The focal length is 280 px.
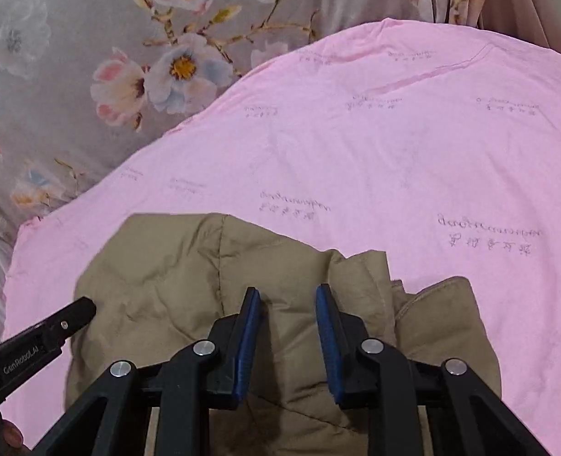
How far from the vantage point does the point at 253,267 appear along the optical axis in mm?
137

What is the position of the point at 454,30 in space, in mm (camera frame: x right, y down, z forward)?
(384, -435, 420)

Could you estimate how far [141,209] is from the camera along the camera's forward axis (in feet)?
1.67

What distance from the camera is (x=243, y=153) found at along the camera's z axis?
46.0 cm

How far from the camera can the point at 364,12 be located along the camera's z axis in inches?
19.33

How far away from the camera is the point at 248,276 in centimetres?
13.5

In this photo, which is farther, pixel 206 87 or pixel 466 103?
pixel 206 87

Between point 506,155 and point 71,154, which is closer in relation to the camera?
point 506,155

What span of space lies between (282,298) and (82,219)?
0.73 m

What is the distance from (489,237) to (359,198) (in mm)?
140

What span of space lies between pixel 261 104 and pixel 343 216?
373 millimetres

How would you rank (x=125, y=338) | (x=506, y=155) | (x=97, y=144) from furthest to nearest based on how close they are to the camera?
(x=97, y=144)
(x=506, y=155)
(x=125, y=338)

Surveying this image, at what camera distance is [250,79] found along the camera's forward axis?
0.61m

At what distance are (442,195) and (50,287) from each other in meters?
0.79

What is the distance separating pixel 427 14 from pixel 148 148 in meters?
0.78

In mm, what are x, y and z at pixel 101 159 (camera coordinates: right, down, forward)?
(-522, -194, 685)

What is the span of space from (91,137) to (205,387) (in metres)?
0.80

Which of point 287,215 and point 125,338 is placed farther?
point 287,215

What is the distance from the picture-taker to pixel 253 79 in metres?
0.61

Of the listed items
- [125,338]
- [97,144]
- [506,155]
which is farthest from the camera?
[97,144]

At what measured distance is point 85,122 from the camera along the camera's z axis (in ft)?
1.90

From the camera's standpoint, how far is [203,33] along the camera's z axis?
1.680ft

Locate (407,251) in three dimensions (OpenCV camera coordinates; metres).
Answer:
(0.108, 0.020, 0.223)
